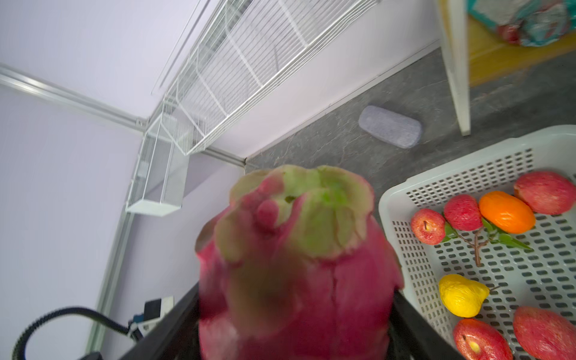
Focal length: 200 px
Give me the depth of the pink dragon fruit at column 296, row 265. 62 mm
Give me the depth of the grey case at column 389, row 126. 472 mm
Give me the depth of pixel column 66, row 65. 520 mm
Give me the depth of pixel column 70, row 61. 511 mm
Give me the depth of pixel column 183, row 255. 697 mm
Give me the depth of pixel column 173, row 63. 522 mm
